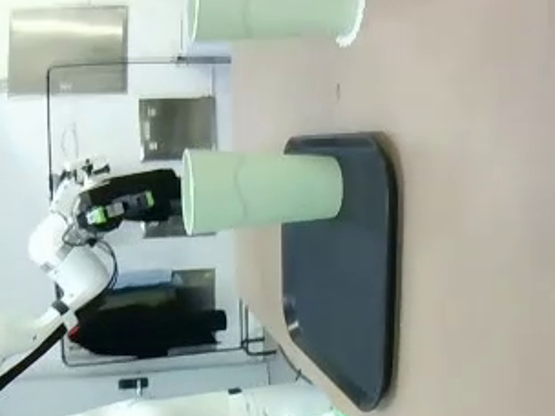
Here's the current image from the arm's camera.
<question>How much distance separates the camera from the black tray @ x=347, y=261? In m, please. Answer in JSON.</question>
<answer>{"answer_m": 0.67}</answer>
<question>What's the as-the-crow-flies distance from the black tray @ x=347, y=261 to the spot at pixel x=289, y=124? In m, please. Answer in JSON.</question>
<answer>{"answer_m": 0.27}</answer>
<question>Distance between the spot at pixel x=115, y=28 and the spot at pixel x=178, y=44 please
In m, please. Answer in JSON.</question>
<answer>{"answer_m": 0.44}</answer>
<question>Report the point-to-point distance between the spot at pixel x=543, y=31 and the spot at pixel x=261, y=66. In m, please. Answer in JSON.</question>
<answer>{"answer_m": 0.69}</answer>
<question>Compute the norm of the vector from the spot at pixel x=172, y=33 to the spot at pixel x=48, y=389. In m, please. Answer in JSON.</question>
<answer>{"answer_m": 2.62}</answer>
